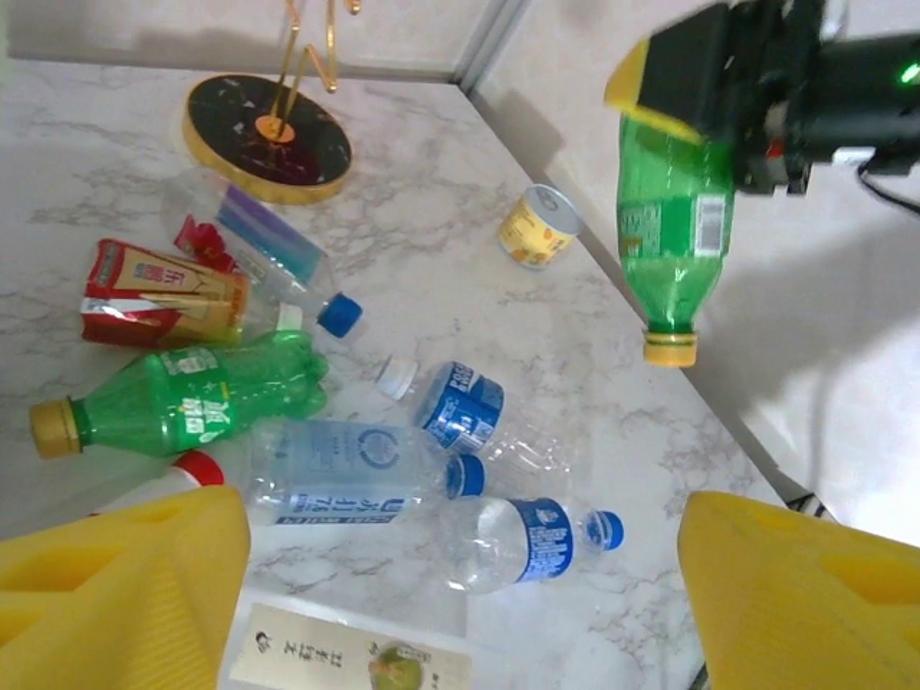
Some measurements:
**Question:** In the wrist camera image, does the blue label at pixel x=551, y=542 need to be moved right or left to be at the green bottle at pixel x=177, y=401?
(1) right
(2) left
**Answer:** (2) left

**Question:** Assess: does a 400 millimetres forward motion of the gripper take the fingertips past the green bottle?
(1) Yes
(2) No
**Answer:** (1) Yes

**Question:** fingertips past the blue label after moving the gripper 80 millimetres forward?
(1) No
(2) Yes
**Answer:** (1) No

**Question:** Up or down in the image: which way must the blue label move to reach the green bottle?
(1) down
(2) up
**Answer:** (2) up

